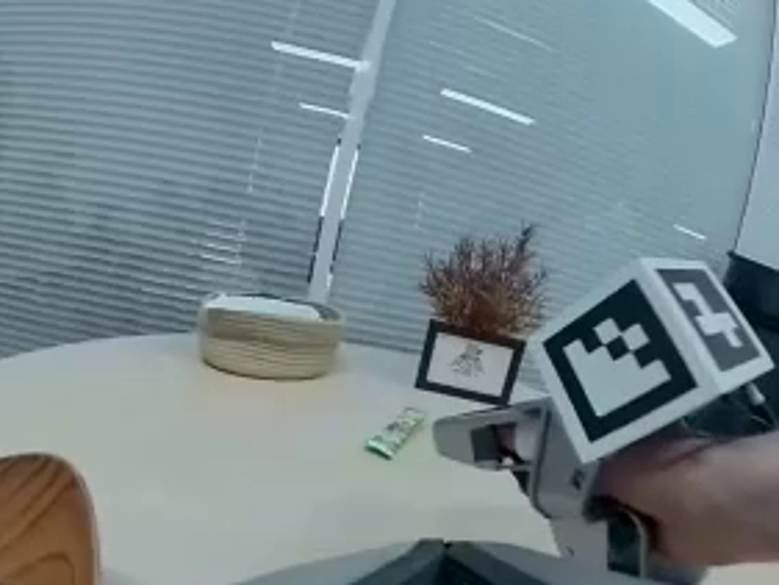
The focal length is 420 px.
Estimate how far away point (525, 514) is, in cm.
36.9
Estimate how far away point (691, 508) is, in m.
0.153
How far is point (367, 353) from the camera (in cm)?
78.8
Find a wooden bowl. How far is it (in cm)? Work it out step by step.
Position in the image: (248, 342)
Opposite edges: (200, 338), (339, 338)
Apparent span = 339 - 200 = 139 px
Actual span ≈ 18.8 cm
Depth = focal length · actual span / apparent span = 420 · 18.8 / 139 = 56.8 cm
